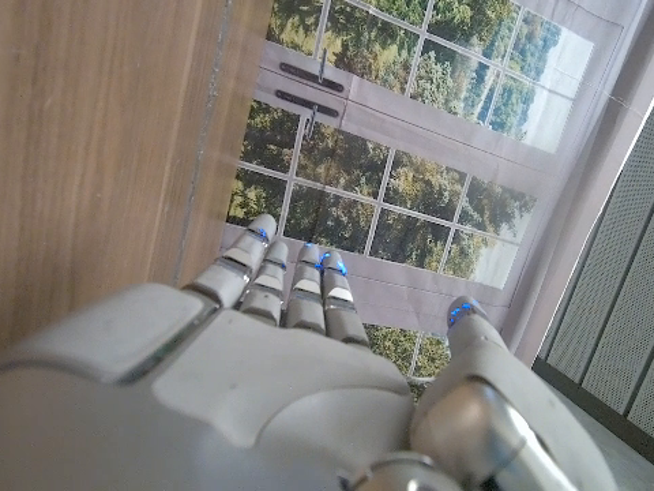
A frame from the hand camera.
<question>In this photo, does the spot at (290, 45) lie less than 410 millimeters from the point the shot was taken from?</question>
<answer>Nope</answer>
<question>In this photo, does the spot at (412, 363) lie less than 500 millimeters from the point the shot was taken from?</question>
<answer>Nope</answer>
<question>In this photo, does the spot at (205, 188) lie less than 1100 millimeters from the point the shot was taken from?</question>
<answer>Yep</answer>
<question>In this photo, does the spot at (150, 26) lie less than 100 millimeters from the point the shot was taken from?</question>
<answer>Nope</answer>
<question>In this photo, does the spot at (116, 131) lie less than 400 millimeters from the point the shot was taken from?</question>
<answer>Yep</answer>
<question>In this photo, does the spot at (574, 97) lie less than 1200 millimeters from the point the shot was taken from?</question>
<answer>Yep</answer>
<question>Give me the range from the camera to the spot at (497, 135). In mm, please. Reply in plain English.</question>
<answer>Somewhere near 670 millimeters.</answer>
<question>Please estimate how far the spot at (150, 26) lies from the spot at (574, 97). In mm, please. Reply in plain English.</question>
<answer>Roughly 846 millimeters in a straight line.</answer>
